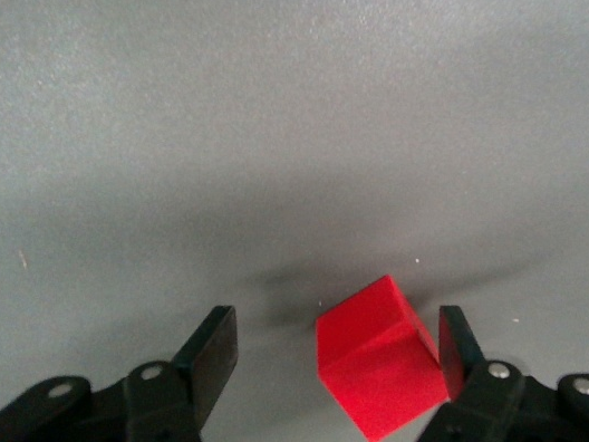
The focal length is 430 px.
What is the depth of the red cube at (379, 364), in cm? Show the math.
Actual size ~ 4.7 cm
Edges: (341, 303), (413, 419)
Apparent size = sqrt((413 - 341)**2 + (419 - 303)**2) = 137 px
Distance = focal length * actual size / apparent size = 430 * 4.7 / 137 = 14.8 cm
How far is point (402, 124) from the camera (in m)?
0.162
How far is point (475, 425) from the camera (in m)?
0.083
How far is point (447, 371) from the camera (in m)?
0.135
